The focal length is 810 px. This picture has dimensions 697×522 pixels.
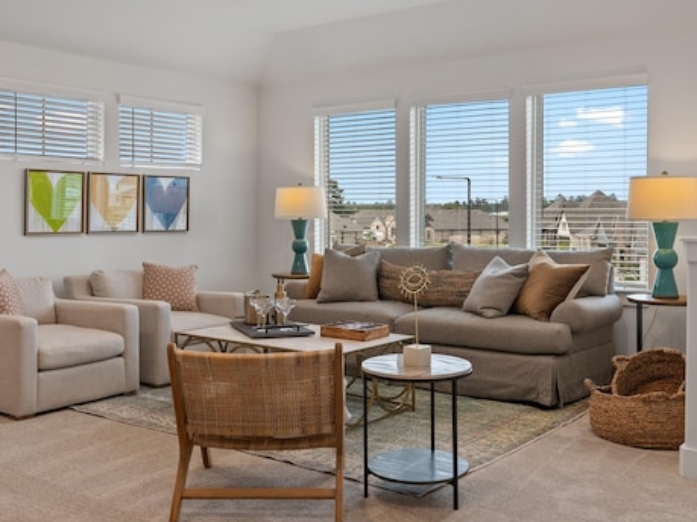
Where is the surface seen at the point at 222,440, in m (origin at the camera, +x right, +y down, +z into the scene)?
(-0.48, 0.68, 3.07)

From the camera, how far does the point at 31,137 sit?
606cm

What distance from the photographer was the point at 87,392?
200 inches

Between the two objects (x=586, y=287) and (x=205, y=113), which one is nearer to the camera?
(x=586, y=287)

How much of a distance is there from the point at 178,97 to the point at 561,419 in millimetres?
4395

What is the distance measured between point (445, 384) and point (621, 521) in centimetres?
229

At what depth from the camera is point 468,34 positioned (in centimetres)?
637

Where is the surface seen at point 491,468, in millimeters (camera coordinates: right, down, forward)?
(676, 983, 3869)

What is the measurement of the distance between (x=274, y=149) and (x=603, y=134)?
325 centimetres

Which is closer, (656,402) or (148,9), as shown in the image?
(656,402)

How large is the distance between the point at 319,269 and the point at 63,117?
7.73ft

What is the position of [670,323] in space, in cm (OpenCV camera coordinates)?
(223, 44, 566)

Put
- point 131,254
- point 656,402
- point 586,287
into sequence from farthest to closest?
point 131,254 > point 586,287 > point 656,402

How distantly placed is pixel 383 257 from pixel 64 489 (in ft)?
11.8

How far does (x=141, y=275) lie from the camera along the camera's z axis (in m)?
6.51

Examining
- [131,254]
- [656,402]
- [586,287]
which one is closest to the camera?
[656,402]

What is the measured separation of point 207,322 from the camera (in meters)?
5.91

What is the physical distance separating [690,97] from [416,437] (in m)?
3.16

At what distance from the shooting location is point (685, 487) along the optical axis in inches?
143

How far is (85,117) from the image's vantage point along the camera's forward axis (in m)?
6.46

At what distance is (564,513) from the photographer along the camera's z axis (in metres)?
3.29

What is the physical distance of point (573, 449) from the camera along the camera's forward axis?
4190 mm

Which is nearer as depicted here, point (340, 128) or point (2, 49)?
point (2, 49)
